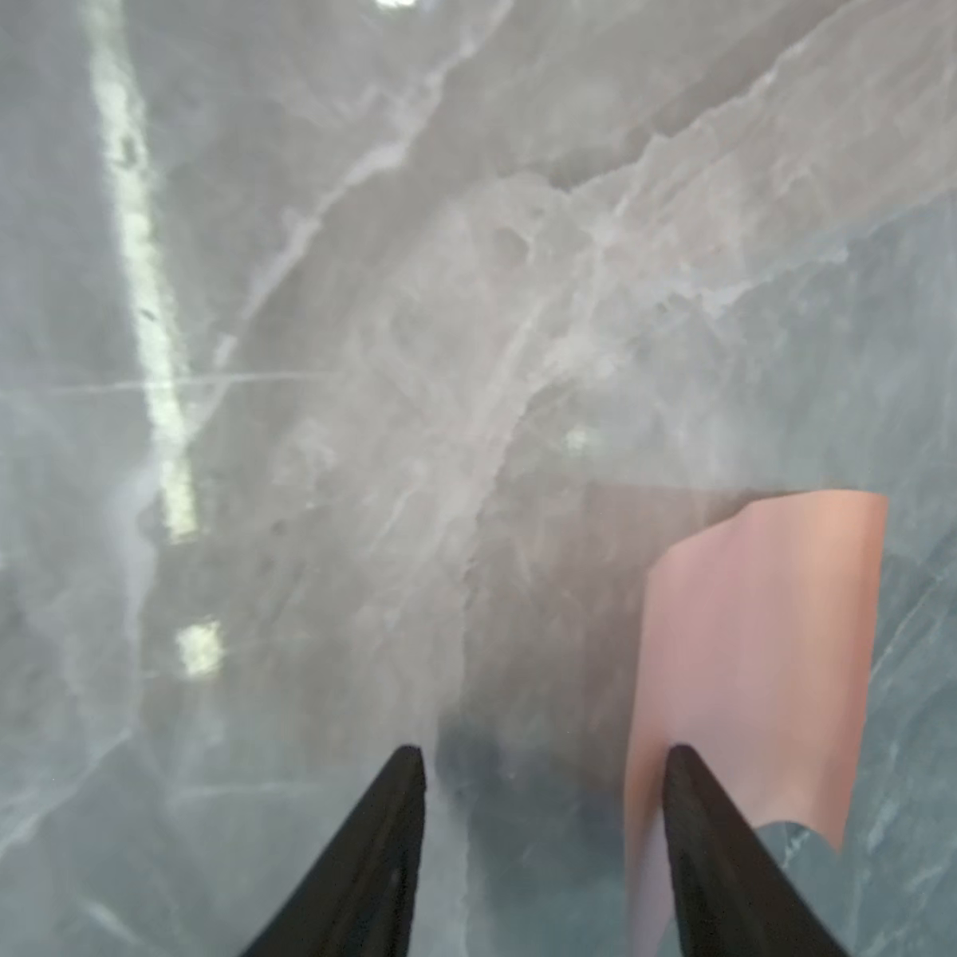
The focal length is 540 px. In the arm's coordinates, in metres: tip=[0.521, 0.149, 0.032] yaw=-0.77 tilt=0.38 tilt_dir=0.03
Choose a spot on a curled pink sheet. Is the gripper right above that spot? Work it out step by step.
Curled pink sheet: at (765, 589)
Spot straight below the gripper: (529, 720)
Gap right in the picture ≈ 0.051 m
Gap up in the picture ≈ 0.023 m
Picture right, in the arm's axes = (cos(yaw), sin(yaw)) = (cos(-0.77), sin(-0.77)) = (0.718, -0.696)
Picture up, in the arm's axes = (-sin(yaw), cos(yaw)) = (0.696, 0.718)
Move = gap right · picture right + gap up · picture up = 0.051 · (0.718, -0.696) + 0.023 · (0.696, 0.718) = (0.053, -0.019) m
Goal = tip + move = (0.521, 0.149) + (0.053, -0.019) = (0.574, 0.130) m
Length of the move = √(0.053² + (-0.019)²) = 0.056 m
Lined up (within 0.02 m)? 0.056 ≥ 0.02, so no
